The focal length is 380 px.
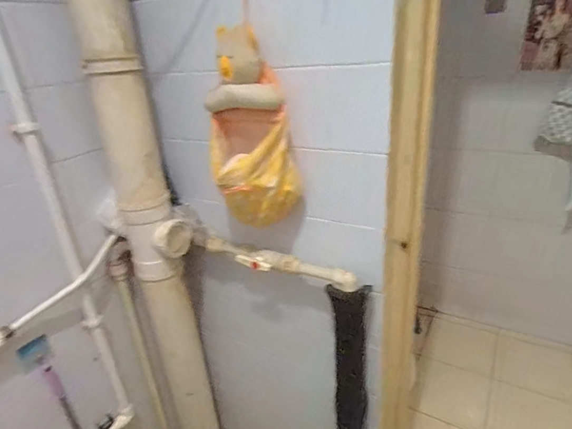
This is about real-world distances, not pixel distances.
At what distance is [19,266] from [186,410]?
716 millimetres

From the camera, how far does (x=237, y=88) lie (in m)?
0.681

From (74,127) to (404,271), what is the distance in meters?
0.764

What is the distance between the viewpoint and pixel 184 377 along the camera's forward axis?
1205 mm

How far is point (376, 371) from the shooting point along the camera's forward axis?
912 millimetres

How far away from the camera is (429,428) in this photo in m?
1.498

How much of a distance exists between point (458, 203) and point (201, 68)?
1.461 meters

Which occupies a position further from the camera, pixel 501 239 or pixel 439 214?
pixel 439 214

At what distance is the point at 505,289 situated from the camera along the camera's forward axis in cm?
178.7

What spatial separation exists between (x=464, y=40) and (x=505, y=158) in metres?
0.530

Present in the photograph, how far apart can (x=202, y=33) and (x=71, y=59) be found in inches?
13.83

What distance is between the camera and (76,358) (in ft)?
3.083

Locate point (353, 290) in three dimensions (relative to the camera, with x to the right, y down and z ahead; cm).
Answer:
(13.7, 15.5, 77.0)

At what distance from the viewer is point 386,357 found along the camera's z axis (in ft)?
2.993

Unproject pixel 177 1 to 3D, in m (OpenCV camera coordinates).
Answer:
(-0.221, -0.436, 0.776)

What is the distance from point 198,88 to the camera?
0.859 meters

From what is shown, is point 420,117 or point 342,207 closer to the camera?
point 420,117

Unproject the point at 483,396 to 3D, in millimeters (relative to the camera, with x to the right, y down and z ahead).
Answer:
(826, 763, 1586)

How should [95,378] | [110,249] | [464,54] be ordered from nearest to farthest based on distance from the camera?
1. [110,249]
2. [95,378]
3. [464,54]

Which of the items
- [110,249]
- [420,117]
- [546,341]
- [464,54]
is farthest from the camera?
[546,341]

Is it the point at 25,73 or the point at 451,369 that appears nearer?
the point at 25,73

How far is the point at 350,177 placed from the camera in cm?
83.1

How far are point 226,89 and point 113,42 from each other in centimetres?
26.3
